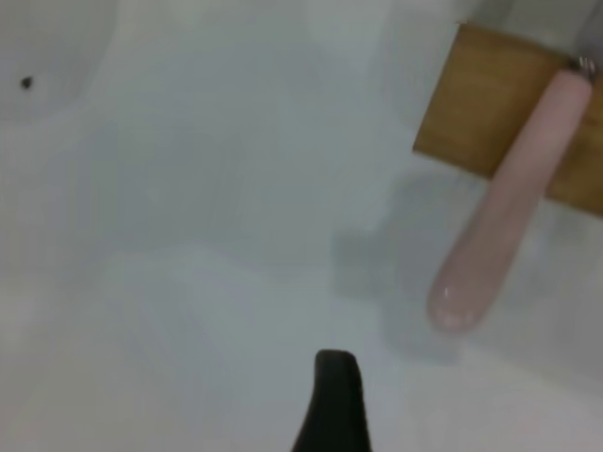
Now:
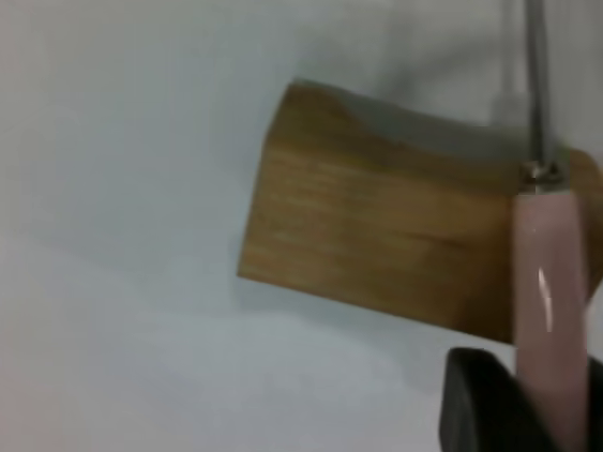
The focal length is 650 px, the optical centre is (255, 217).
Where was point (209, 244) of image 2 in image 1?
[326, 148]
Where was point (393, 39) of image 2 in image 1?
out of view
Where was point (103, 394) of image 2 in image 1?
[228, 280]
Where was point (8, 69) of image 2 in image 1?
[184, 4]
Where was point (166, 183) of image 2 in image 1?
[296, 95]
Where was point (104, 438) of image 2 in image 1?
[225, 320]
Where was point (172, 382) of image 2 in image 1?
[286, 270]
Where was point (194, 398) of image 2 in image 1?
[303, 286]
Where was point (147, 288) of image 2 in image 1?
[272, 186]
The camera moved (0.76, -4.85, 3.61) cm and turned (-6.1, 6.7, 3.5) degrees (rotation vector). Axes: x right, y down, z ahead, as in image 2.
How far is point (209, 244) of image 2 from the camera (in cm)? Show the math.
Match in image 1: (326, 148)
Lens distortion: small
With the camera's turn undone = (326, 148) rotated by (6.1, -6.7, -3.5) degrees = (244, 76)
Parallax in y = 76 - 244 = -168 px
Pixels from centre = 76 - 217 = -141 px
Depth = (focal length * move down - pixels from centre * move ahead) / parallax = (650 * (-4.85) - (-141) * 3.61) / (-168) = (-3152.5 - (-509.01)) / (-168) = -2643.49 / (-168) = 15.7 cm
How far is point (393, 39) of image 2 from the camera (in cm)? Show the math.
Match in image 1: out of view, so can't triangulate
Depth ≈ 13.4 cm
